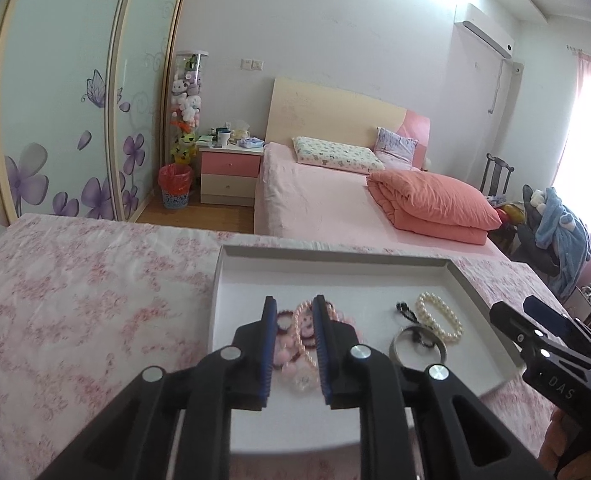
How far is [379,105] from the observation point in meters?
1.926

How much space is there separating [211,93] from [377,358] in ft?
7.215

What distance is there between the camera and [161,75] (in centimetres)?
147.5

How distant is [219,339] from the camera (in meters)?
0.207

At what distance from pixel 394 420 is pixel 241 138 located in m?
2.041

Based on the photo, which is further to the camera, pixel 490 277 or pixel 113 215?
pixel 113 215

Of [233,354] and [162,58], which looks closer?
[233,354]

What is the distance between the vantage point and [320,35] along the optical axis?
5.214 ft

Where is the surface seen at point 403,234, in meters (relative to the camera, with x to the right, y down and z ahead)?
(0.515, -0.028, 1.154)

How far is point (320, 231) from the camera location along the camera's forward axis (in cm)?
103.3

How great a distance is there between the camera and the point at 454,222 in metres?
1.113

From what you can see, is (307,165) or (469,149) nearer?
(307,165)

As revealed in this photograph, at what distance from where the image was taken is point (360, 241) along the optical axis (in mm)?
1029

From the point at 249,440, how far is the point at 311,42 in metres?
2.289

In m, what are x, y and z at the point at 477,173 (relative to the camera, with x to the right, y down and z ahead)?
(2.224, -0.812, 2.485)

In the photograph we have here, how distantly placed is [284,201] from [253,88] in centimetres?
123.6

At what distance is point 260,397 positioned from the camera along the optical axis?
62mm

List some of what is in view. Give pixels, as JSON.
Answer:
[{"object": "pink pearl bracelet", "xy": [305, 332]}]
